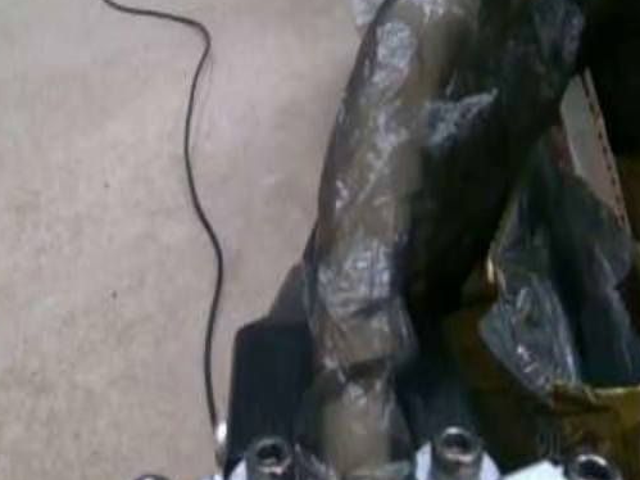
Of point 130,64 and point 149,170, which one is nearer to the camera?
point 149,170

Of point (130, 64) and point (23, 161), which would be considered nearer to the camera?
point (23, 161)

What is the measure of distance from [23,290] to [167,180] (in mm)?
226

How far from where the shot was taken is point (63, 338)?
65.7 cm

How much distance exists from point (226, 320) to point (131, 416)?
0.135m

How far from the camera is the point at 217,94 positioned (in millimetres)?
1004

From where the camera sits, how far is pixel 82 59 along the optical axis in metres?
1.076

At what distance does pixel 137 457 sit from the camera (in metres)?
0.558

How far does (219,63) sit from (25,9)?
0.441 m

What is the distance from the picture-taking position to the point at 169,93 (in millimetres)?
1007

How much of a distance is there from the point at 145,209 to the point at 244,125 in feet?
0.671

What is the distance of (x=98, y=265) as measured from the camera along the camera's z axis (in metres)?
0.737

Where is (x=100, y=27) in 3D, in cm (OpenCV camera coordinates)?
(-40.9, -29.6, 116.1)

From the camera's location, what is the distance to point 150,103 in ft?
3.241

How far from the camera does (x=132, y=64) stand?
106.5cm

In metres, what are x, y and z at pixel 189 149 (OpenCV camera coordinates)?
(-0.189, -0.097, 0.902)
